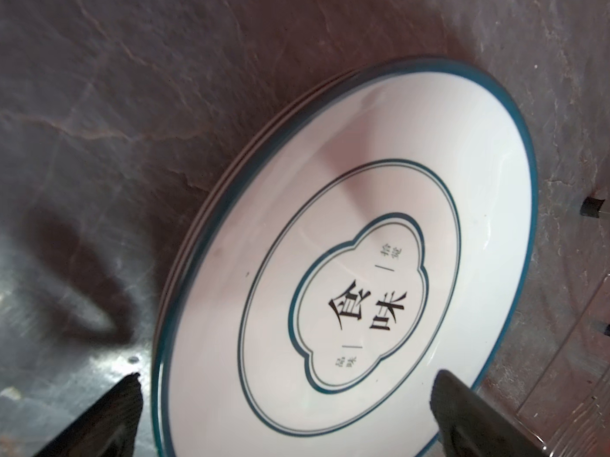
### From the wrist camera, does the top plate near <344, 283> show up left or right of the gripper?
Right

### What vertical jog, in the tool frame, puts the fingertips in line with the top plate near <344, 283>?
Up 6 mm

